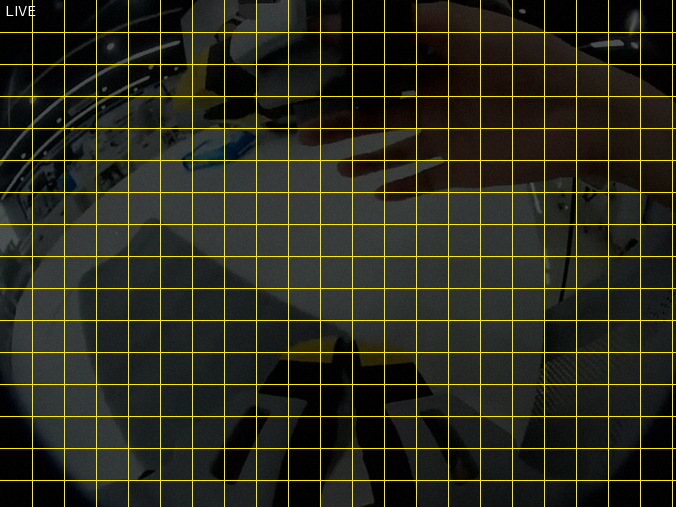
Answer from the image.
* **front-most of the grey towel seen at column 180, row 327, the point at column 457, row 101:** The point at column 457, row 101
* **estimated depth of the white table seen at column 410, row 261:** 7.6 inches
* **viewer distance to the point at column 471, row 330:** 5.5 inches
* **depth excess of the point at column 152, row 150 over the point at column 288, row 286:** 54.5 inches
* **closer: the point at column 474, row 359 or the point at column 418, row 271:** The point at column 474, row 359
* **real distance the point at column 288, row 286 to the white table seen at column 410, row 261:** 4.1 inches
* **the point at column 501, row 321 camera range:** 5.5 inches
